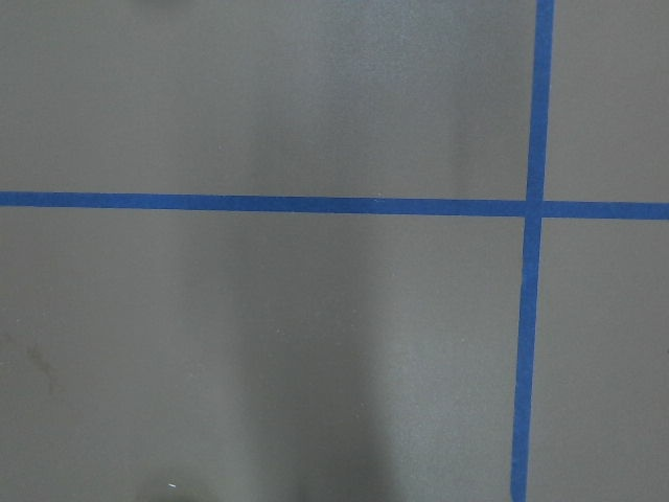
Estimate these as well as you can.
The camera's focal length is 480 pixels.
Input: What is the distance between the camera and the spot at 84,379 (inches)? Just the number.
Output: 13.2
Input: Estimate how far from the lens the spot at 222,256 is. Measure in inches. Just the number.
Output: 12.6
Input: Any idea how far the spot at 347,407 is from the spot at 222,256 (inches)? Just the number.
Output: 5.1
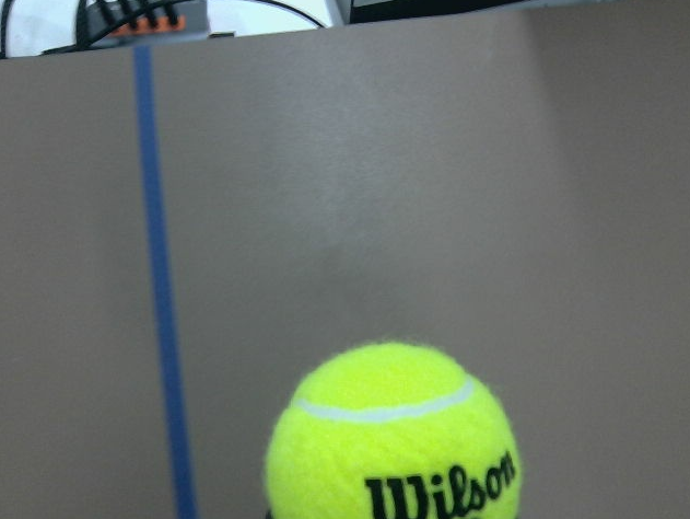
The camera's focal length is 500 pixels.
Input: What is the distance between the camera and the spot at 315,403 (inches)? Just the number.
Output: 5.1
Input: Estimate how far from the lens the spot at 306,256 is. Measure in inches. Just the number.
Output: 9.6
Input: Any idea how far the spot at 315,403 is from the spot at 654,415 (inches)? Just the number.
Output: 7.4
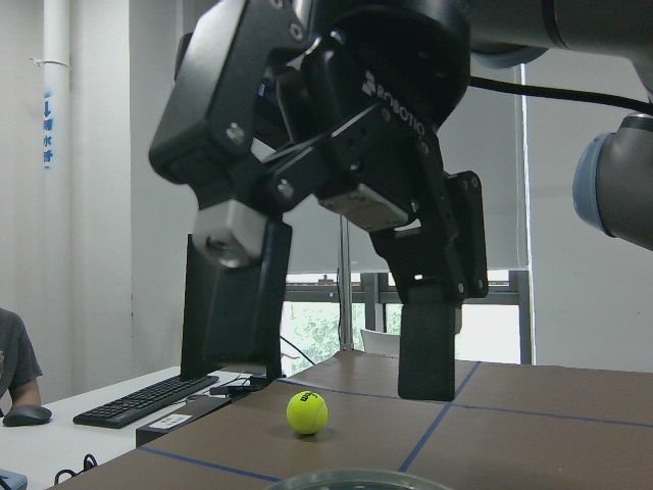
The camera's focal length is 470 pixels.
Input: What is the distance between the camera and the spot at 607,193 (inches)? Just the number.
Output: 15.3
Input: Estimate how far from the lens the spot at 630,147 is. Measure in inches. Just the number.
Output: 14.6
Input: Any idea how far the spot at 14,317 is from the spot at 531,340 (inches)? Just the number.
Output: 91.9
